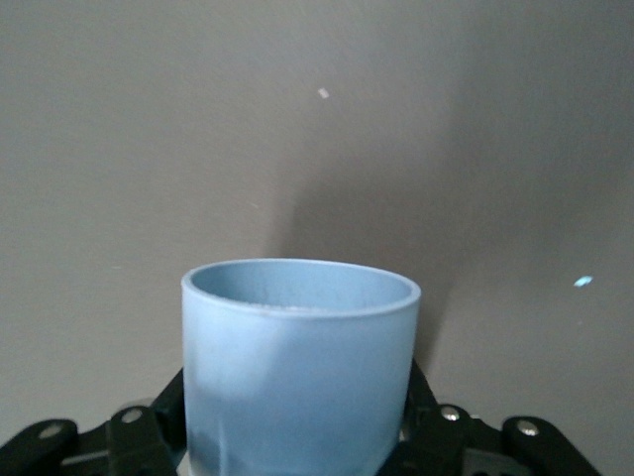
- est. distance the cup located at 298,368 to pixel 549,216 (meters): 0.15
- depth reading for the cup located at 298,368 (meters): 0.10
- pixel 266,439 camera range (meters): 0.11
